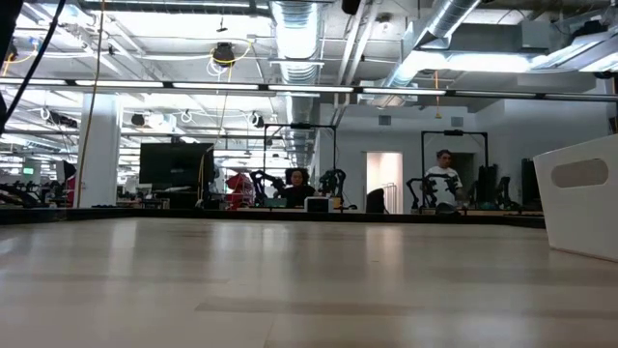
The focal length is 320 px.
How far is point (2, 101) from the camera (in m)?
0.389
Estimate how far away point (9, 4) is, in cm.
38.7
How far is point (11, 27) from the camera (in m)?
0.395
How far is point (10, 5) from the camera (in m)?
0.388
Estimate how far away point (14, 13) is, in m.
0.394
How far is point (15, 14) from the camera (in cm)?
39.6
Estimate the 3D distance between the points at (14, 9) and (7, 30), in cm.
2.8
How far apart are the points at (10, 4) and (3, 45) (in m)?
0.051
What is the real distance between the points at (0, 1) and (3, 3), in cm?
0.3
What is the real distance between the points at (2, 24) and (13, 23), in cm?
1.3
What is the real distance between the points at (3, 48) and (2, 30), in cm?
2.1
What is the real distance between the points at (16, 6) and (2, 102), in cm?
12.3
